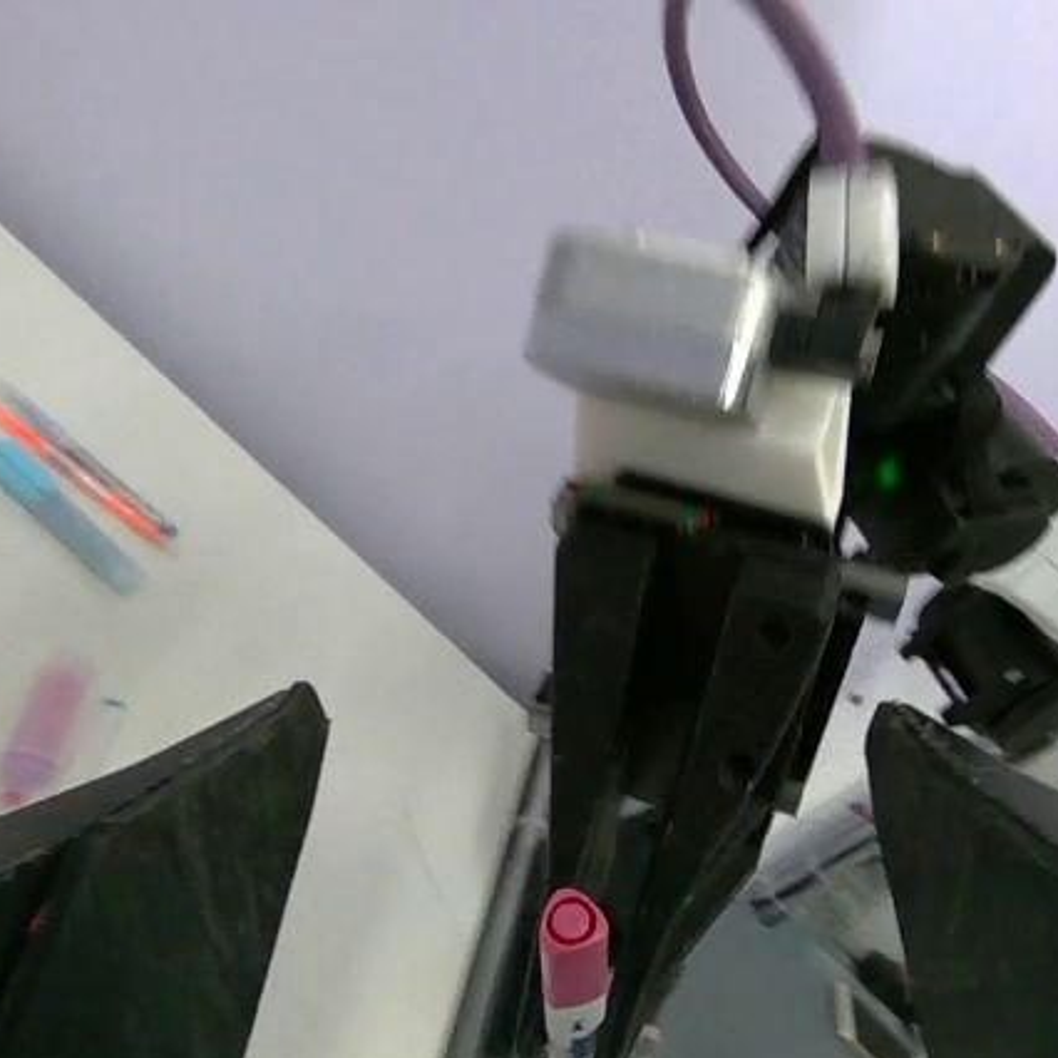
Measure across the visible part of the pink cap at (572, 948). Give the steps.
Actual size ≈ 1.2 cm
Endpoints: (540, 950), (606, 946)
Size in the image = √((606 − 540)² + (950 − 946)²) = 66 px
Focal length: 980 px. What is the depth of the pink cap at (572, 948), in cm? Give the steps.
Depth = focal length × actual size / size in the image = 980 × 1.2 / 66 = 17.8 cm
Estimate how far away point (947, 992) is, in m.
0.112
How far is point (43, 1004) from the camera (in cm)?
8.0
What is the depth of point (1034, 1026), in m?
0.089
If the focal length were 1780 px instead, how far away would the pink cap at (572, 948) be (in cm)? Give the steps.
Depth = focal length × actual size / size in the image = 1780 × 1.2 / 66 = 32.4 cm
